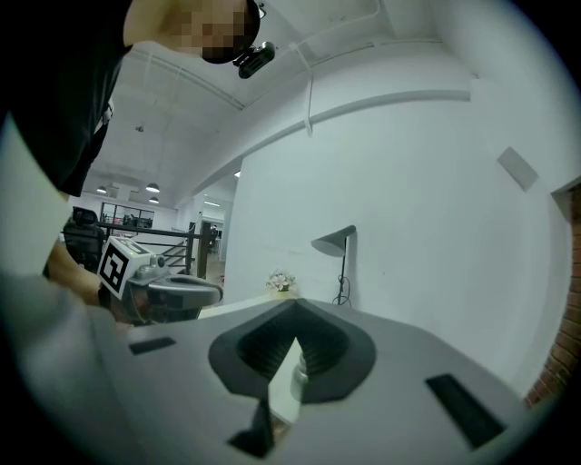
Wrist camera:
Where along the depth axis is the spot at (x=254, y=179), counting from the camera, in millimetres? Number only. 1358
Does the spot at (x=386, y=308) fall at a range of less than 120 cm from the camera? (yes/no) yes
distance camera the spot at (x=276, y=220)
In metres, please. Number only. 1.070
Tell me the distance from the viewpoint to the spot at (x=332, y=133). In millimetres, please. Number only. 848
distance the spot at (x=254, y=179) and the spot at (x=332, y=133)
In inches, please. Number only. 34.7
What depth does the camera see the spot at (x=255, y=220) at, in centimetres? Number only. 124.2
